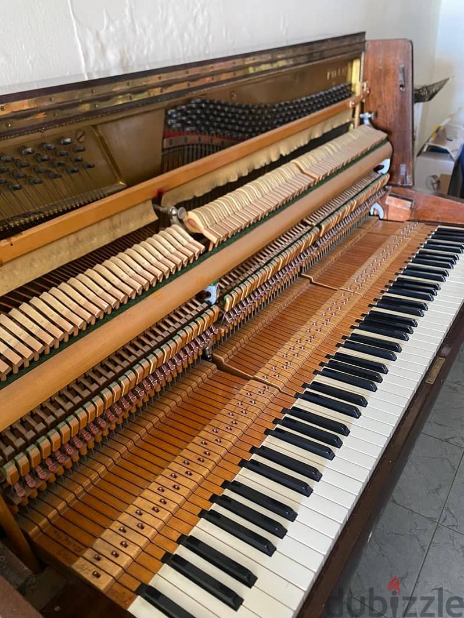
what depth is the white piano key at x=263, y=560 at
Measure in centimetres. roughly 62.3 centimetres
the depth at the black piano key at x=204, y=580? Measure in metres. roughly 0.603 metres
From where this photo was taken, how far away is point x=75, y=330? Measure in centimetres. roughly 62.9 centimetres
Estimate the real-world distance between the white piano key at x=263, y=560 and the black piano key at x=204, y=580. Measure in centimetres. roughly 6.2 centimetres
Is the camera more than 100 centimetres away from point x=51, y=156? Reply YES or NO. NO
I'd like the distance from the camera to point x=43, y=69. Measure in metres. roughly 0.787 metres
